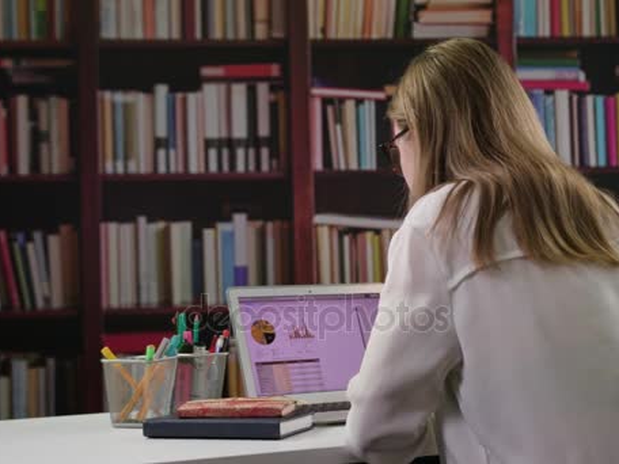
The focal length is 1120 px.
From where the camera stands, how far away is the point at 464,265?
4.91 ft

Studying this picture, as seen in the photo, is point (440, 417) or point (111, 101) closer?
point (440, 417)

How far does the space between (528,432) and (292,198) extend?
2456 millimetres

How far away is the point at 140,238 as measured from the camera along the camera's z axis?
383cm

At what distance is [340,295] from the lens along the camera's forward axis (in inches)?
81.2

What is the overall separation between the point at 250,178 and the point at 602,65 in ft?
4.67

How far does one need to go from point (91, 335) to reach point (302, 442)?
7.30ft

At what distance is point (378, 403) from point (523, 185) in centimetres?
36

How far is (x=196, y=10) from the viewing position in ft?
12.7

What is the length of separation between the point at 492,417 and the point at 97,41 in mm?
2671

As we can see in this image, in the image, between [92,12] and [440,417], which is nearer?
[440,417]

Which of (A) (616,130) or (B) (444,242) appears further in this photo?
(A) (616,130)

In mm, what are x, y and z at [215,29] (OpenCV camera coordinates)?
(-327, -704, 3887)

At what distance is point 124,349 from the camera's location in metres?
3.71

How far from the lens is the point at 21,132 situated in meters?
3.79

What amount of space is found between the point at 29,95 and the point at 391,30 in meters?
1.29

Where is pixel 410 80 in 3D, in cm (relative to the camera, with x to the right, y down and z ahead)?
(16, -23, 172)

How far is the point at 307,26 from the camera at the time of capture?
3.86 metres

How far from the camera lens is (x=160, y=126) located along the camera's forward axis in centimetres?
384

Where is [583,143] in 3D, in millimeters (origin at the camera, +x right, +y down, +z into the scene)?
(969, -315, 3963)

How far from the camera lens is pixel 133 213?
13.4 feet
